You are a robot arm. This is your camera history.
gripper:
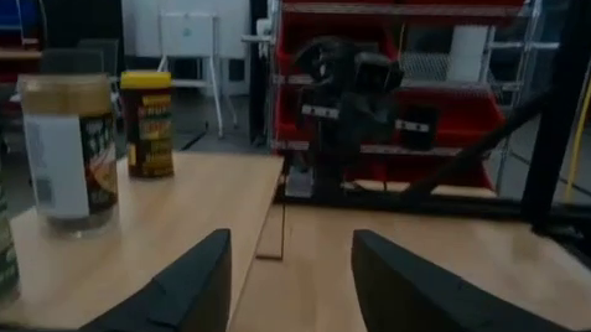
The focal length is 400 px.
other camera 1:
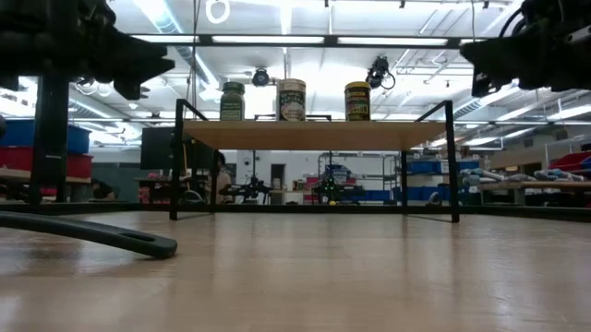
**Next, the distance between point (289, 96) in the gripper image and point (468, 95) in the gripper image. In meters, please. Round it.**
I get 1.0 metres.

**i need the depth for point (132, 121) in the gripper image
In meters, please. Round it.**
I'd say 0.4 metres.

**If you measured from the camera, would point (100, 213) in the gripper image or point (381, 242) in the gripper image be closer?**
Going with point (381, 242) in the gripper image.

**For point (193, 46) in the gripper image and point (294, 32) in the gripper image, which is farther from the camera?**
Point (193, 46) in the gripper image.

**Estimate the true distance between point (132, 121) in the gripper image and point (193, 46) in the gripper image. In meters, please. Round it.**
Straight line: 5.0 metres.

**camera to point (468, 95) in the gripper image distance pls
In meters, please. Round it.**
Its depth is about 2.2 metres.

